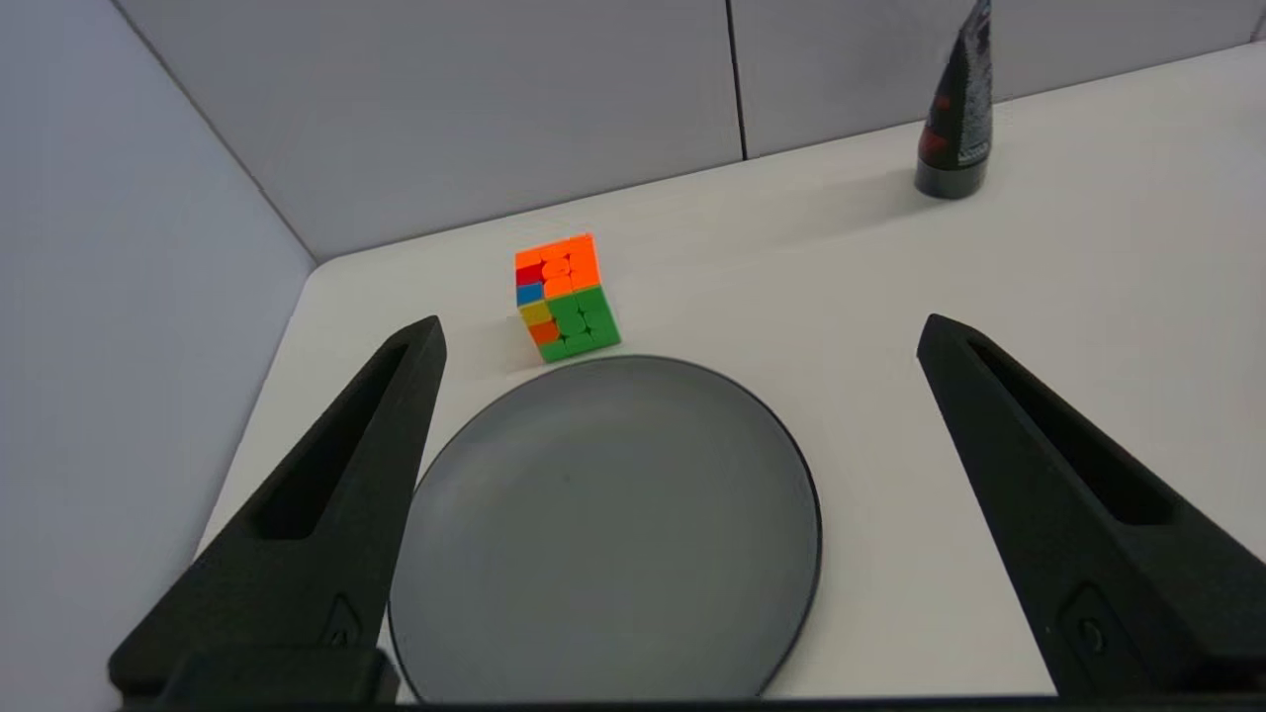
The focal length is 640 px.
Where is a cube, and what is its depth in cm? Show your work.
Position in the image: (565, 310)
Edge pixels: (519, 311), (602, 288)
Span in pixels = sqrt((602 - 519)^2 + (311 - 288)^2) = 86 px
Actual span ≈ 5.4 cm
Distance from the camera = focal length * actual span / span in pixels = 640 * 5.4 / 86 = 40.2 cm
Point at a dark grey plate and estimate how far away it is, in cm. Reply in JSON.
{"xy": [613, 545], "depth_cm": 33.4}
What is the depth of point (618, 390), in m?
0.39
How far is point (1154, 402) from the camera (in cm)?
32.8
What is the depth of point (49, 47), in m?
0.38
